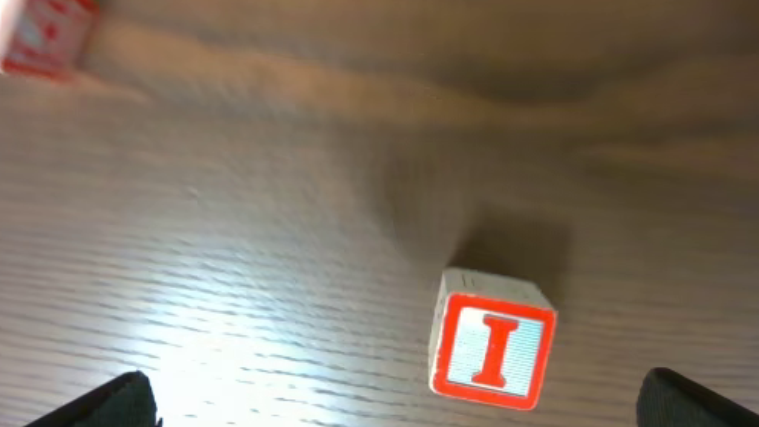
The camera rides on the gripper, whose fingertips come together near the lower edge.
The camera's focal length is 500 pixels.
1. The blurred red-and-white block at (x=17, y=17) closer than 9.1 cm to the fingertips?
No
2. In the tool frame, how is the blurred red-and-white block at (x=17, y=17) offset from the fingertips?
10.3 cm left, then 6.8 cm up, then 7.5 cm forward
